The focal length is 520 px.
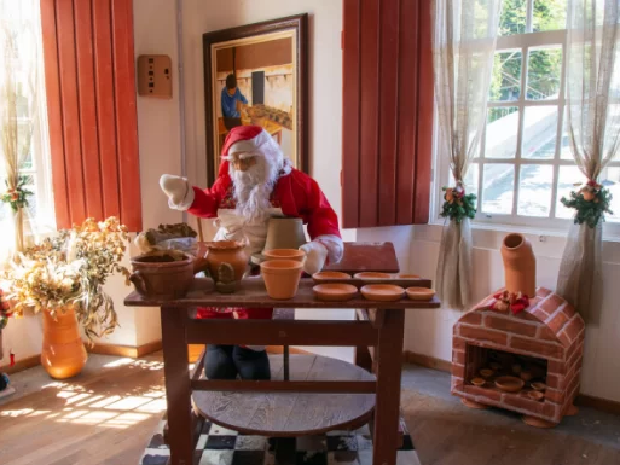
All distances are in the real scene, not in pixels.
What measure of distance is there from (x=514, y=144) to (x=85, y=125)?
98.9 inches

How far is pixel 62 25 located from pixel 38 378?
2098mm

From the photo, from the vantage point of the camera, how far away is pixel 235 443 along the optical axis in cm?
230

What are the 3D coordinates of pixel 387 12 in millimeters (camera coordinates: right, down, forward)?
(418, -1191, 2805)

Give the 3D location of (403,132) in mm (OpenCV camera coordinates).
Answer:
(524, -566, 2927)

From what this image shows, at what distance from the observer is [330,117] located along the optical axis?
3.08 m

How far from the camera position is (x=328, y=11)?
117 inches

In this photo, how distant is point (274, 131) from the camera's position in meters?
3.27

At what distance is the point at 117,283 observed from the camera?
3311 mm

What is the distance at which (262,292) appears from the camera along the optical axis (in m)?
1.69

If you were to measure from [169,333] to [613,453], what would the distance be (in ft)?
6.75

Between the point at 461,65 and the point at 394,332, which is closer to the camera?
the point at 394,332

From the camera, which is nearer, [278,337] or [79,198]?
[278,337]

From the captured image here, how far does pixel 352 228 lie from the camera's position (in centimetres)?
305

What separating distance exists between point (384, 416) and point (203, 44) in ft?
8.84

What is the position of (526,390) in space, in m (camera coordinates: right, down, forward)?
(1.09, 0.80, 2.64)

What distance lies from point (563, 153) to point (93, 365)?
3044 millimetres

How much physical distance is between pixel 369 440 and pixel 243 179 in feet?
4.25

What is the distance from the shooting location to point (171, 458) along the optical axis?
6.21 feet

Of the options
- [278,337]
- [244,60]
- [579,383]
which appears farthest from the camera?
[244,60]

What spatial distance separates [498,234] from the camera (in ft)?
9.65

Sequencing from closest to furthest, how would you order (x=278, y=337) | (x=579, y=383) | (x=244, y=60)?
(x=278, y=337), (x=579, y=383), (x=244, y=60)

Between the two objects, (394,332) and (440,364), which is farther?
(440,364)
